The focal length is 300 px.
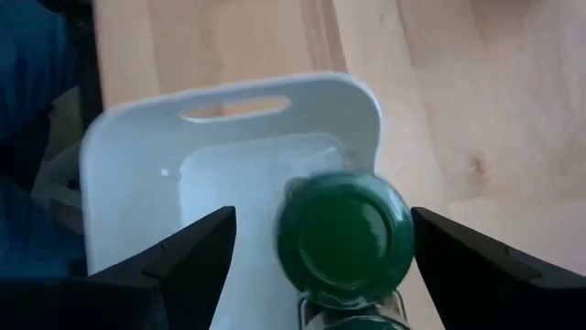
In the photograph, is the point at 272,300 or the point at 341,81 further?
the point at 272,300

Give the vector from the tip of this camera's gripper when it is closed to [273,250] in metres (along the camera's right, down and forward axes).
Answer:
(-0.025, 0.039, 0.093)

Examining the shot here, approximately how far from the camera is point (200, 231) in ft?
0.26

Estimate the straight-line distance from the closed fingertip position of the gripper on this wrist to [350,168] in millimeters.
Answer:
99

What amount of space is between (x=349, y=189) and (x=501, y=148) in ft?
0.53

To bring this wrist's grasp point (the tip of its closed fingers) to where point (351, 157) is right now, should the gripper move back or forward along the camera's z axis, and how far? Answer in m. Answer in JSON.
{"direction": "forward", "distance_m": 0.094}

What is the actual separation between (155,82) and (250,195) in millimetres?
113

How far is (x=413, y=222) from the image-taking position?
0.10 meters

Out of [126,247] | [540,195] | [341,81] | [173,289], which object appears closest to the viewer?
[173,289]

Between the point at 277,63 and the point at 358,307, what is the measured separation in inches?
6.87

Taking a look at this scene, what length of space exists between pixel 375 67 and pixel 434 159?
0.07 metres

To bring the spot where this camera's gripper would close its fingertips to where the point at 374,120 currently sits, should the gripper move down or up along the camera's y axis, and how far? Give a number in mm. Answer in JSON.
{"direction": "up", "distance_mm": 38}

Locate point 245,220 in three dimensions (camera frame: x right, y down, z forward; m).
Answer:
(-0.034, 0.037, 0.205)

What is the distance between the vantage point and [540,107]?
19.7 centimetres

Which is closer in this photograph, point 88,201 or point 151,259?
point 151,259

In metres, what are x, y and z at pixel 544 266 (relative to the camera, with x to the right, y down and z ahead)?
(0.055, 0.022, 0.064)

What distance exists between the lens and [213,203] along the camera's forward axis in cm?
20.8

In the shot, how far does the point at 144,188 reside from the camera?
175 mm

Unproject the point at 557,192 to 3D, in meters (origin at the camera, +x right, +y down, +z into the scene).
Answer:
(0.171, 0.017, 0.191)

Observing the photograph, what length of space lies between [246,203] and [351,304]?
0.13m

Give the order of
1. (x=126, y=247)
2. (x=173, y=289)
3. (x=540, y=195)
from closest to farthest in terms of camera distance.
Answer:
(x=173, y=289) < (x=126, y=247) < (x=540, y=195)

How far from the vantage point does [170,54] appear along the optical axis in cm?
22.3

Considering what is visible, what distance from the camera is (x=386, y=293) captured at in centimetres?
8.9

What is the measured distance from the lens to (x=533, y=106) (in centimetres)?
19.7

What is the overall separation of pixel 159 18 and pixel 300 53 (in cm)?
11.4

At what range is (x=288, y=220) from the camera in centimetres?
9.3

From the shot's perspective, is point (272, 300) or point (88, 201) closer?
point (88, 201)
